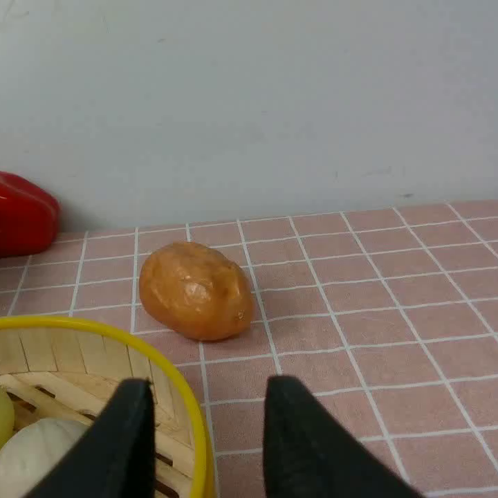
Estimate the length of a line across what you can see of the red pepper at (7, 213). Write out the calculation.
Real span ≈ 7.5 cm
Endpoints: (6, 172), (9, 256)
Span in pixels = √((9 − 6)² + (256 − 172)²) = 84 px
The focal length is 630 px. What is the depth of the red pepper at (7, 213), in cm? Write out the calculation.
Distance from the camera = focal length × real span ÷ span in pixels = 630 × 7.5 ÷ 84 = 56.2 cm
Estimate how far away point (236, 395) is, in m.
0.386
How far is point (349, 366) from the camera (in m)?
0.400
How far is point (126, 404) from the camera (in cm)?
10.3
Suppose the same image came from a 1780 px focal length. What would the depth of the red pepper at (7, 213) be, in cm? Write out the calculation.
Distance from the camera = focal length × real span ÷ span in pixels = 1780 × 7.5 ÷ 84 = 158.9 cm
